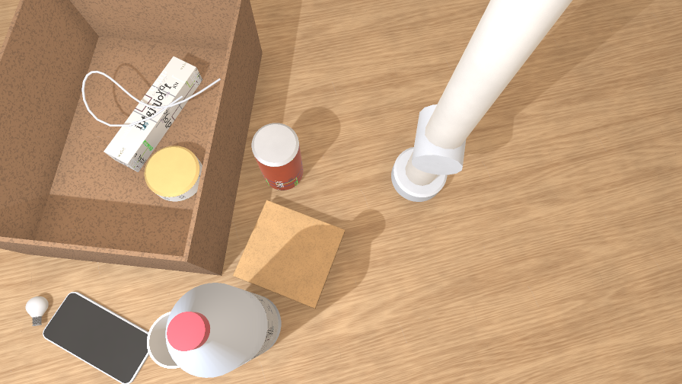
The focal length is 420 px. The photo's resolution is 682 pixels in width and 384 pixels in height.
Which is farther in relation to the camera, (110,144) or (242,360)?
(110,144)

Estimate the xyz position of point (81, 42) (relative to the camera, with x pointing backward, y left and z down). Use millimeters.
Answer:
(-715, 439, -252)

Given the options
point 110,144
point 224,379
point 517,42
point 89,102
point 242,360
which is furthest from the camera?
point 89,102

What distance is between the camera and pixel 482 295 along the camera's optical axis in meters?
0.659

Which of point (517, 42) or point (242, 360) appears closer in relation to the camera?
point (517, 42)

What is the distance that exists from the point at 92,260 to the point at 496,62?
2.030 ft

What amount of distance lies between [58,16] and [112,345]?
1.661ft

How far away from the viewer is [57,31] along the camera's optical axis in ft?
2.153

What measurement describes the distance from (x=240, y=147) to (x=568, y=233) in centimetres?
55.1

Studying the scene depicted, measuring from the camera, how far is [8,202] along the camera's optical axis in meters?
0.597

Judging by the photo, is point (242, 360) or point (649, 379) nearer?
point (242, 360)

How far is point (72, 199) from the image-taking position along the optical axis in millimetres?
677

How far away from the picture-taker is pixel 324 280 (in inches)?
24.71

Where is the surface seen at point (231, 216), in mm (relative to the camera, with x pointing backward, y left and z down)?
(-676, 174, 38)

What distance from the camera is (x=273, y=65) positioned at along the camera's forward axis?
2.500 ft

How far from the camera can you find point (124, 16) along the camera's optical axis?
27.60 inches

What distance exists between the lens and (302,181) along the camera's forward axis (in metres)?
0.701

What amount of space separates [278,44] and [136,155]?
1.034 feet

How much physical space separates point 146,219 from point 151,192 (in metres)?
0.044

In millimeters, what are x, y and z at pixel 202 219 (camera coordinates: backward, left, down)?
(-529, 173, 35)

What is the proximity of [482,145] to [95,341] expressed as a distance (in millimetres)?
680

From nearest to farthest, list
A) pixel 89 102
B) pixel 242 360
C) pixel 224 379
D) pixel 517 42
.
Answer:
pixel 517 42, pixel 242 360, pixel 224 379, pixel 89 102

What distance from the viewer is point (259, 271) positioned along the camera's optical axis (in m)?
0.628
